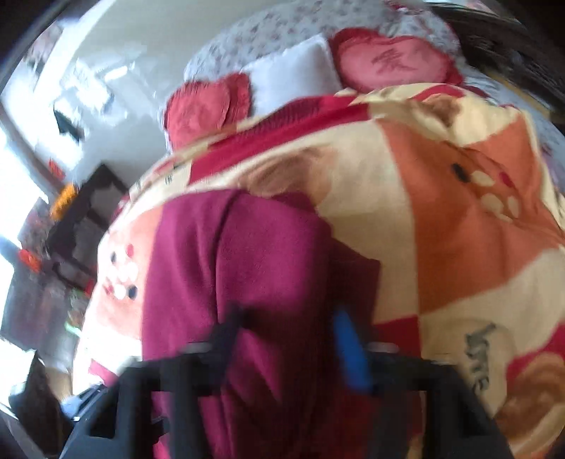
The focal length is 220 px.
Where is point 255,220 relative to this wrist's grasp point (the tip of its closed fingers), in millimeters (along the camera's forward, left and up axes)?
(11, 20, 56)

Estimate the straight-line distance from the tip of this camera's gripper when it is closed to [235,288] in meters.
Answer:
0.033

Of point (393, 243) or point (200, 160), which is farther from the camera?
point (200, 160)

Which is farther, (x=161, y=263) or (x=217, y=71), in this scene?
(x=217, y=71)

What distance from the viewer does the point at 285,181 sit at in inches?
8.41

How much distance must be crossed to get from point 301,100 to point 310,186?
27.4 cm

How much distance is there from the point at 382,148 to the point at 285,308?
0.183m

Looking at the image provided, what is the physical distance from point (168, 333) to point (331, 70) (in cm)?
75.0

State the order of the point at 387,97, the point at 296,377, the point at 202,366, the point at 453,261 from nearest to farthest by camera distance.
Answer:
1. the point at 202,366
2. the point at 296,377
3. the point at 453,261
4. the point at 387,97

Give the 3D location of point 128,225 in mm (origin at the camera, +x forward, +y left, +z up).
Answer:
(387, 341, 55)

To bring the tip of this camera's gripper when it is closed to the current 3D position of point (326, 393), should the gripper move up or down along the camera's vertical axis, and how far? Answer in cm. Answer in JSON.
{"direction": "down", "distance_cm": 5.4}

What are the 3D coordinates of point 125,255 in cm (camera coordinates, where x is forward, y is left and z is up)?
(34.6, 31.1, -0.9)

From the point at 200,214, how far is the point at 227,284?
0.062 meters

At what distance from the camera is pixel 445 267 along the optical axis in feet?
0.457

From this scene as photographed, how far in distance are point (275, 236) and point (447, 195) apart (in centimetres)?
15.6

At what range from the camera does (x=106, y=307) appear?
33.0 centimetres

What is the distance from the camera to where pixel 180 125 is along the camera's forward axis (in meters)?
0.636

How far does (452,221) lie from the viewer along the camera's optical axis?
0.144 metres

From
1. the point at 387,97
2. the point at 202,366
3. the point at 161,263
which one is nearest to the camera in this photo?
the point at 202,366

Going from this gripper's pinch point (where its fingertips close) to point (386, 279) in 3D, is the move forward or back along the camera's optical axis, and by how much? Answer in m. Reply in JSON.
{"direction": "forward", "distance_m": 0.026}

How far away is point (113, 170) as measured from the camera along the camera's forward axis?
4.217 ft

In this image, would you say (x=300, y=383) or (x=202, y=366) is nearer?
(x=202, y=366)

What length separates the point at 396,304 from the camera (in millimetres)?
147

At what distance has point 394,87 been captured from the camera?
308mm

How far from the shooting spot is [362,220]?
0.174 m

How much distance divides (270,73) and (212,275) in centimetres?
66.3

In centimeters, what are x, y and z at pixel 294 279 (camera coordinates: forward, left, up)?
(11.8, -0.6, -1.6)
